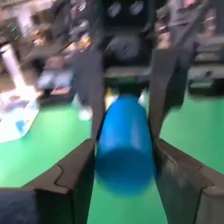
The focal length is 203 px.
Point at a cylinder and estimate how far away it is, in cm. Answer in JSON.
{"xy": [120, 143], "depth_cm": 8.9}
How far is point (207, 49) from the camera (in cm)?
16.2
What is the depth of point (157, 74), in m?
0.149
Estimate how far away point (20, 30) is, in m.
4.639
